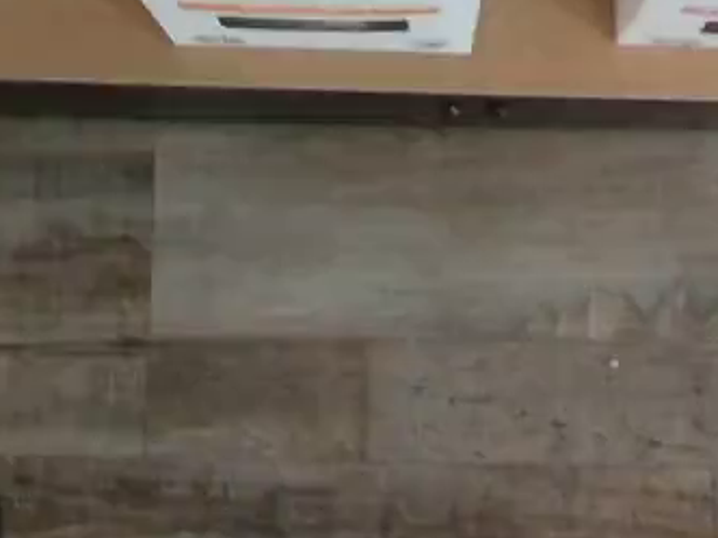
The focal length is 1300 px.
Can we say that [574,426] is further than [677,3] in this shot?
Yes

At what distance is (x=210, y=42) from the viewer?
1.690ft

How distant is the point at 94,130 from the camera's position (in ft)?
1.950

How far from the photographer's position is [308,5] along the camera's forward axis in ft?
1.483

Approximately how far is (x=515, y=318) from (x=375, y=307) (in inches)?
2.46

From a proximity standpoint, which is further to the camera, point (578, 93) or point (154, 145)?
point (154, 145)

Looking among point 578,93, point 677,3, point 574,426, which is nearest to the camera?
point 677,3

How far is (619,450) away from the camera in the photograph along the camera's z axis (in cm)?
56.8

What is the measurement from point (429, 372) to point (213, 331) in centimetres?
9.8

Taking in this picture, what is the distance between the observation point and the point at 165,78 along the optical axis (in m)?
0.523

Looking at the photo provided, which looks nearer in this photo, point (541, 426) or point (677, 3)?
point (677, 3)

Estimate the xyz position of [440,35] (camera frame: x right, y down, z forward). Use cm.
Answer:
(3.1, -8.9, 49.1)

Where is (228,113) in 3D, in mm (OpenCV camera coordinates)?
(-59, -71, 589)

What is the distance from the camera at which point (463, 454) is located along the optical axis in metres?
0.572

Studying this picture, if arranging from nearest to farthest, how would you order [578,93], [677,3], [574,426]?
[677,3] < [578,93] < [574,426]

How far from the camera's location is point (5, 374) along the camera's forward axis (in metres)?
0.584

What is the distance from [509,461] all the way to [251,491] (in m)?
0.113

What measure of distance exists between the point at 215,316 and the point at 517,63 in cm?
17.7

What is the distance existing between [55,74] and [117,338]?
0.411 ft

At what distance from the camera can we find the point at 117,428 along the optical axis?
22.83 inches

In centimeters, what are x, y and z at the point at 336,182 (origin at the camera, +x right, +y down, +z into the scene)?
(-1.0, -3.9, 58.7)

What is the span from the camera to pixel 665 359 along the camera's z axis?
22.48 inches

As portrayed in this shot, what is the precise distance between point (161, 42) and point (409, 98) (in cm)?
10.4
